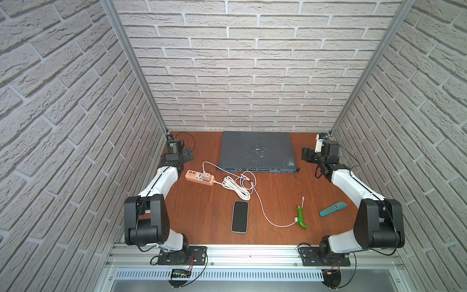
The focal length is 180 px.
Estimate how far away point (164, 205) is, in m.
0.471
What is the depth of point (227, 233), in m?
0.817
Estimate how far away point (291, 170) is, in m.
1.007
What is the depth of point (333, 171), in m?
0.634
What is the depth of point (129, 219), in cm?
44.1
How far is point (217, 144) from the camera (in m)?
1.159
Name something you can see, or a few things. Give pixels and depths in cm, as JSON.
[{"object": "green pipe tee fitting", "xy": [300, 217], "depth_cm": 84.7}, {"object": "black smartphone grey case", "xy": [239, 223], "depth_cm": 83.6}, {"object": "thin white charging cable", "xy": [252, 188], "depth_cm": 95.1}, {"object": "thick white power cord", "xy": [228, 182], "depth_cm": 93.3}]
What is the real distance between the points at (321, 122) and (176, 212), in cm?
106.7
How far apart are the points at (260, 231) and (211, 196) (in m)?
0.302
